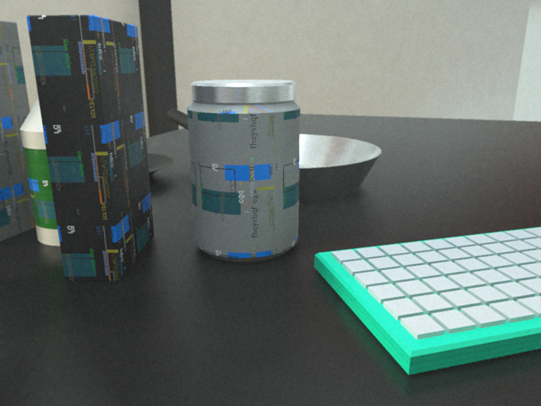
For my depth test, please say which of the box at pixel 94,141 and the spot at pixel 513,392 is the farther object.
=> the box at pixel 94,141
The box at pixel 94,141 to the spot at pixel 443,343, how far?
=> 240 mm
Is the jar at pixel 244,168 nearer the camera than the spot at pixel 157,362 is? Answer yes or no.
=> no
What's the depth to the spot at pixel 443,343?
=> 231 mm
